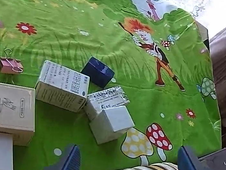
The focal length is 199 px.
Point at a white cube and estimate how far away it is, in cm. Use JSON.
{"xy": [112, 124], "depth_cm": 25.2}
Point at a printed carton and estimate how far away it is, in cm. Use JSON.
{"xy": [62, 89], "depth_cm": 24.4}
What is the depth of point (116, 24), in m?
0.509
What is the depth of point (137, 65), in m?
0.449
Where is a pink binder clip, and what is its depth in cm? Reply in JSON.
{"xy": [11, 65], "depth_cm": 23.3}
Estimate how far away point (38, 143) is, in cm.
22.5
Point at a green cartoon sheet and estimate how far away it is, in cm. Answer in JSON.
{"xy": [73, 26], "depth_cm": 39.6}
